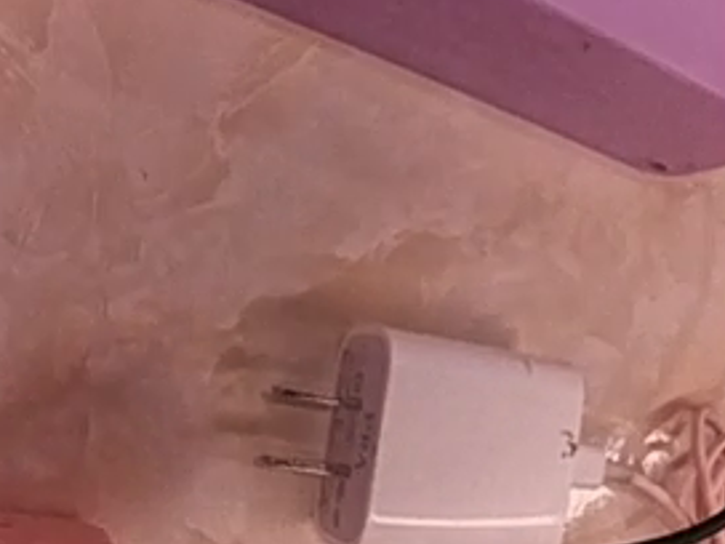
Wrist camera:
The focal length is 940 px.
Comparing the surface at [515, 1] with the surface at [539, 92], the object at greater depth is the surface at [539, 92].
The estimated depth of the surface at [497, 356] from the camera is 0.173 meters.
From the lens, the surface at [638, 97] is about 0.180 meters away.
The estimated depth of the surface at [614, 182] from the camera is 0.216 meters.
The surface at [307, 286] appears at a camera distance of 0.186 meters.
The surface at [254, 505] has a depth from the camera of 0.179 meters.
